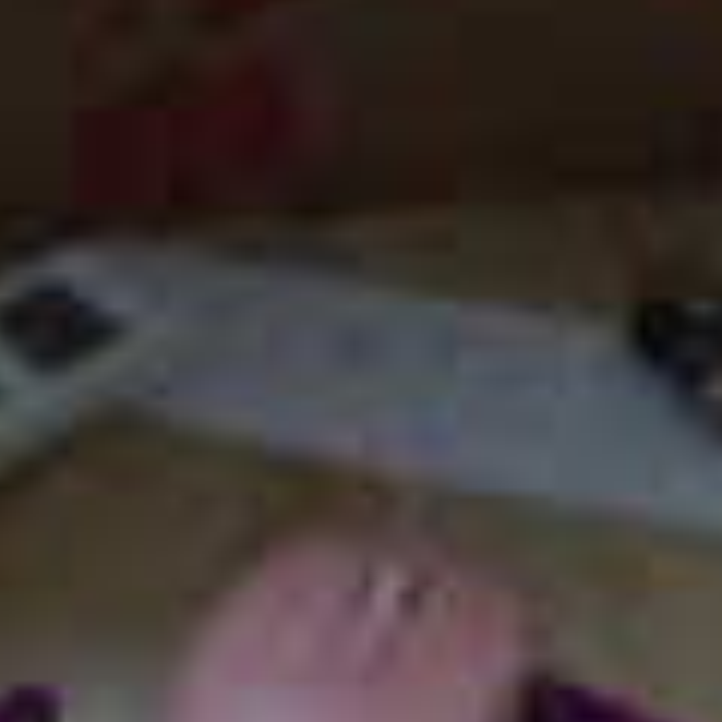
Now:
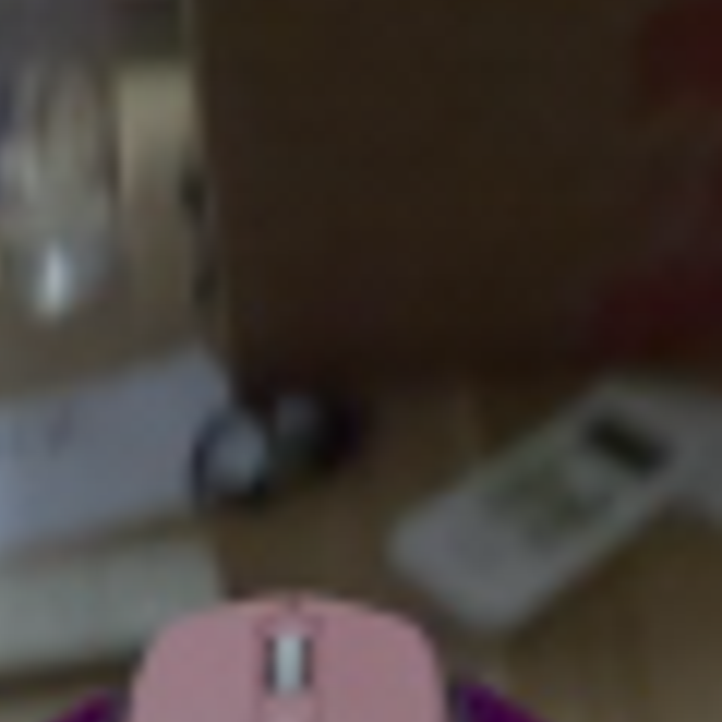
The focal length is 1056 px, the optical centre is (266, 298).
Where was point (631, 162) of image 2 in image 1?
out of view
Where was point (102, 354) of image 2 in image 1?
out of view
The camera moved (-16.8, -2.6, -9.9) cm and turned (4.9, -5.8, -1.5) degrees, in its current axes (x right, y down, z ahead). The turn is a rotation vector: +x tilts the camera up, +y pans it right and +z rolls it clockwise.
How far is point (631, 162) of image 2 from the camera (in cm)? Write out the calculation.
Match in image 1: out of view, so can't triangulate
Depth: about 40.2 cm
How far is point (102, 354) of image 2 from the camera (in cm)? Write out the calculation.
Match in image 1: out of view, so can't triangulate
Depth: about 50.2 cm
